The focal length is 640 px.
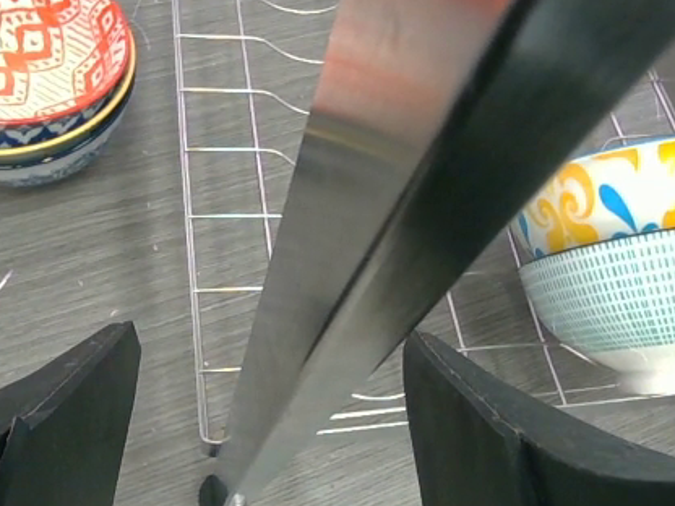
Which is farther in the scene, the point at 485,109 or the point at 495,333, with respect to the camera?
the point at 495,333

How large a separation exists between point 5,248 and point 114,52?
117mm

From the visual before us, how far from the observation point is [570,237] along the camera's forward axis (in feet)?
0.865

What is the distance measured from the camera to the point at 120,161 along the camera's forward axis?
356 mm

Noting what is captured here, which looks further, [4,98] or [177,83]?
[177,83]

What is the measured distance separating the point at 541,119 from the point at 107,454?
102 mm

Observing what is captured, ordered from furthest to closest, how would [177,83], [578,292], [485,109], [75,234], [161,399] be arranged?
[177,83] → [75,234] → [161,399] → [578,292] → [485,109]

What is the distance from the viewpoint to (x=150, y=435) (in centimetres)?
29.0

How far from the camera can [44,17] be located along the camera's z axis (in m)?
0.329

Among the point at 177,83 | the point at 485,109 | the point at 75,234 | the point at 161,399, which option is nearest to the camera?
the point at 485,109

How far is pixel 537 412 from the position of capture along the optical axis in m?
0.097

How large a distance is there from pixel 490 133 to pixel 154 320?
0.278 metres

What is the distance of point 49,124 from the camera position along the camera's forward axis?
0.269 metres

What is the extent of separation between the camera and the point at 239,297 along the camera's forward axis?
33.2cm

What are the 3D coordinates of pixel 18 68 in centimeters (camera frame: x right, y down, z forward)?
(-17.1, -9.9, 32.8)

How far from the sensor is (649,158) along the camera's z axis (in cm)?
24.4

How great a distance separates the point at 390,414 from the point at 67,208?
20.4 centimetres

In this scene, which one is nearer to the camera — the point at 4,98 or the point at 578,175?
the point at 578,175

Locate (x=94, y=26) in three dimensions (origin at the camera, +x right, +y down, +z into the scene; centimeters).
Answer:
(-12.5, -11.7, 32.0)

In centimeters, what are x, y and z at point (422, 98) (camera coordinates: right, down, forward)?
(0.8, -1.6, 6.6)

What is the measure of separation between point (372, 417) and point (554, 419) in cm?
22.7

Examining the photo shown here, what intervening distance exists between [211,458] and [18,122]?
17.3cm

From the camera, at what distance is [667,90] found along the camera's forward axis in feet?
1.505
